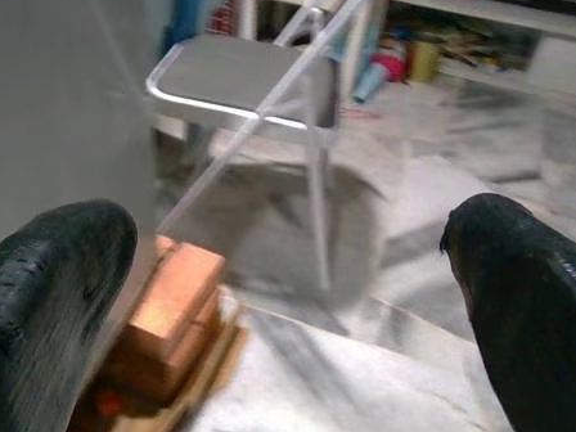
Of the spot at pixel (322, 104) and the spot at pixel (532, 244), nearest the camera position is the spot at pixel (532, 244).
In the real scene, the spot at pixel (534, 417) and the spot at pixel (370, 365) are separated by 961mm, point to point.
The spot at pixel (534, 417) is at a depth of 79mm.
